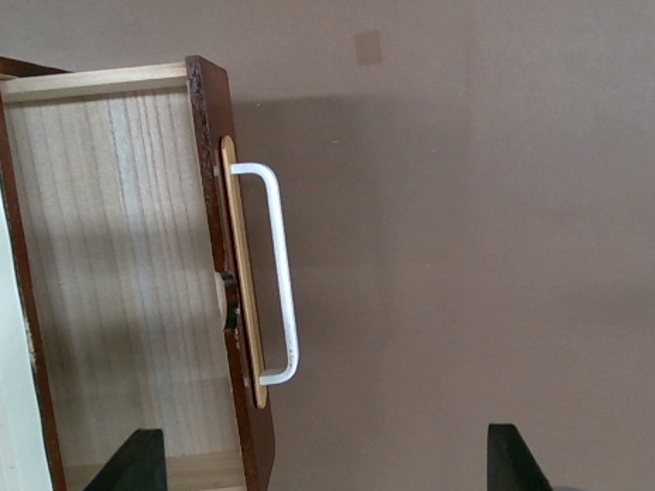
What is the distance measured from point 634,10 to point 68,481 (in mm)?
630

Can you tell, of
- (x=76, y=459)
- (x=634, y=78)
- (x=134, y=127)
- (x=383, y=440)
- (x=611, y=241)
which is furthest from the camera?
(x=383, y=440)

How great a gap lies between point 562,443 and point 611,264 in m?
0.20

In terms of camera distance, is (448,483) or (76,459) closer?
(76,459)

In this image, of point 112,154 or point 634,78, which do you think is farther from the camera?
point 634,78

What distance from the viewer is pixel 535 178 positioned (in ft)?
1.71

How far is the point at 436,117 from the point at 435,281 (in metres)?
0.16

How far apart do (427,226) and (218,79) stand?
247 mm

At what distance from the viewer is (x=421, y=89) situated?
0.51 m

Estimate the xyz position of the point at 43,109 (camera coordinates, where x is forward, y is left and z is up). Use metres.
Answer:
(0.389, 0.197, 0.095)

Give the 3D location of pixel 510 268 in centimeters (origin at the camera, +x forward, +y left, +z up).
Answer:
(54.0, -18.4, -2.3)

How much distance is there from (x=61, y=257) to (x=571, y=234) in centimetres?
45.3

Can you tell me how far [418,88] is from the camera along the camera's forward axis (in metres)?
0.51

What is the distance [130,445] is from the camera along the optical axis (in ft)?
0.47

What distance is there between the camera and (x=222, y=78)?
1.350 ft

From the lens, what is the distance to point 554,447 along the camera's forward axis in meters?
0.58

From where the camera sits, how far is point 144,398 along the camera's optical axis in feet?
1.48

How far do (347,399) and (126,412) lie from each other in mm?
229

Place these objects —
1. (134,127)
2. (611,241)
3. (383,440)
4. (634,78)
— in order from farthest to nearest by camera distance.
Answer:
1. (383,440)
2. (611,241)
3. (634,78)
4. (134,127)

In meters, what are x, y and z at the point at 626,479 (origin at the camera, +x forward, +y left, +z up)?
(0.579, -0.326, -0.255)

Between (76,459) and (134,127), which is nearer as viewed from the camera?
(134,127)

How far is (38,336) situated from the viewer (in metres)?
0.39

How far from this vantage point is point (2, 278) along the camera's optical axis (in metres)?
0.35
